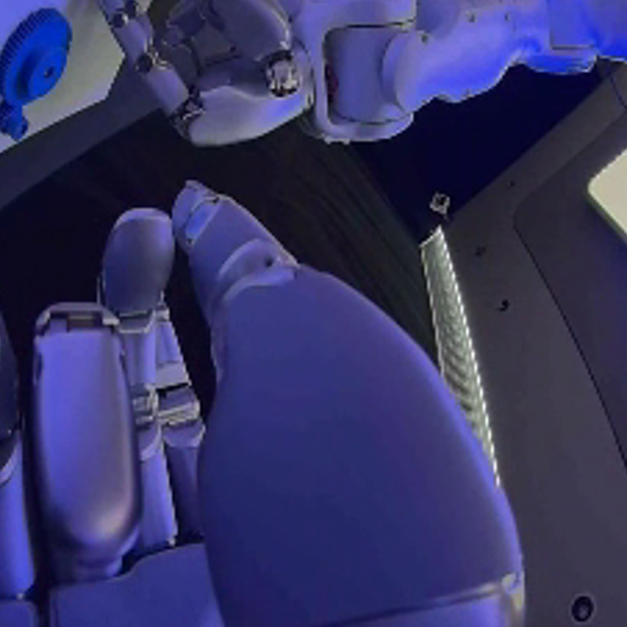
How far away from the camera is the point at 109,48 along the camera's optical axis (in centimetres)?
27.7

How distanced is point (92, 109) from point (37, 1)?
20.6cm

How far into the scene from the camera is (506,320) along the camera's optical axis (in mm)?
2028

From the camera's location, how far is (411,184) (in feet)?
8.832

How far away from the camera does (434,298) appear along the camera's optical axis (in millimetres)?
2524

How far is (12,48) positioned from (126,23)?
7.9 cm

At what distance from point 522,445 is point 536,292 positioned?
73.8cm

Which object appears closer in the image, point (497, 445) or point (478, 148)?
point (497, 445)

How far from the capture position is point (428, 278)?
2658 mm

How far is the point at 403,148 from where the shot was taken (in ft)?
8.404

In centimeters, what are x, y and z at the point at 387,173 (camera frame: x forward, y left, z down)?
(264.0, -54.6, -80.2)

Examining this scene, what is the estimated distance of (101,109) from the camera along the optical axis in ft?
1.187

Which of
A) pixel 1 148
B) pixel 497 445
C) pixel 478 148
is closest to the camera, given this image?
pixel 1 148

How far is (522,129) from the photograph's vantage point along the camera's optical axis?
258.1 centimetres

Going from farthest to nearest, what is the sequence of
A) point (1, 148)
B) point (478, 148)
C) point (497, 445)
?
point (478, 148) → point (497, 445) → point (1, 148)

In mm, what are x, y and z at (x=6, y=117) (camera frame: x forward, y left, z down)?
(183, 203, -111)

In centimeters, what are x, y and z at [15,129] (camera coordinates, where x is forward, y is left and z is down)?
(19.0, 20.0, -10.6)

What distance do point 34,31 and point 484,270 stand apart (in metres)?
2.523

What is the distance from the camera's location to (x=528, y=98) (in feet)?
8.116

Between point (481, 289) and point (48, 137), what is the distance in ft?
7.797

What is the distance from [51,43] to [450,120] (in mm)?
2773
